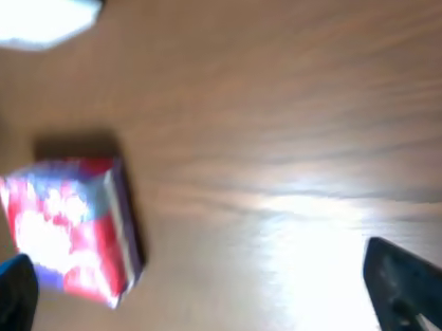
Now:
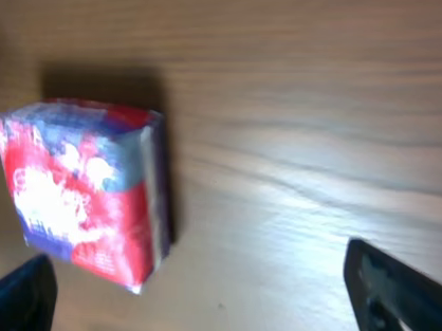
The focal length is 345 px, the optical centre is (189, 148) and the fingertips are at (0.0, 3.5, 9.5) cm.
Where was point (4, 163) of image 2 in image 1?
[7, 211]
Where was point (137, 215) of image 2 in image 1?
[108, 239]
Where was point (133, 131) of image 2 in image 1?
[99, 174]
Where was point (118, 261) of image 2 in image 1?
[97, 278]
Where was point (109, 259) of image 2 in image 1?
[90, 277]
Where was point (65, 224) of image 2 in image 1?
[55, 253]
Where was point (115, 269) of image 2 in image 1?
[95, 284]
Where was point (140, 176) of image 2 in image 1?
[106, 207]
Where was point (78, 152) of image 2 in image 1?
[60, 195]
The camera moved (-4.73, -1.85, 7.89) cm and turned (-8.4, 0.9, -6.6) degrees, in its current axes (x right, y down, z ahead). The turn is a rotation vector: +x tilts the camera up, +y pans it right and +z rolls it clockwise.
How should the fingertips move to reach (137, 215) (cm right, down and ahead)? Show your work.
Same point in image 1: (108, 239)
Lens distortion: small
Corrected for the turn = (108, 239) rotated by (8.4, -0.9, 6.6) degrees = (98, 177)
Disparity in x = 98 - 137 = -39 px
Pixels from centre = 98 - 189 = -91 px
Depth = (focal length · move right - pixels from centre · move ahead) / disparity = (345 · (-4.73) - (-91) · 7.89) / (-39) = (-1631.85 - (-717.99)) / (-39) = -913.86 / (-39) = 23.4 cm
Right of the camera = (x - centre x) · depth / focal length = (137 - 189) · 23.4 / 345 = -3.5 cm
Down from the camera = (y - centre y) · depth / focal length = (215 - 148) · 23.4 / 345 = 4.5 cm
Offset = (right, down, depth) - fingertips = (-3.5, 4.5, 23.4) - (0.0, 3.5, 9.5) = (-3.5, 1.0, 13.9) cm
Between the fingers? no
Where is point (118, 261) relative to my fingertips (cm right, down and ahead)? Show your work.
Same point in image 1: (97, 278)
Lens distortion: small
Corrected for the turn = (97, 278) rotated by (8.4, -0.9, 6.6) degrees = (84, 212)
Disparity in y = 212 - 261 = -49 px
Pixels from centre = 212 - 148 = 64 px
Depth = (focal length · move down - pixels from centre · move ahead) / disparity = (345 · (-1.85) - 64 · 7.89) / (-49) = (-638.25 - 504.96) / (-49) = -1143.21 / (-49) = 23.3 cm
Right of the camera = (x - centre x) · depth / focal length = (118 - 189) · 23.3 / 345 = -4.8 cm
Down from the camera = (y - centre y) · depth / focal length = (261 - 148) · 23.3 / 345 = 7.6 cm
Offset = (right, down, depth) - fingertips = (-4.8, 7.6, 23.3) - (0.0, 3.5, 9.5) = (-4.8, 4.1, 13.8) cm
Between the fingers? no
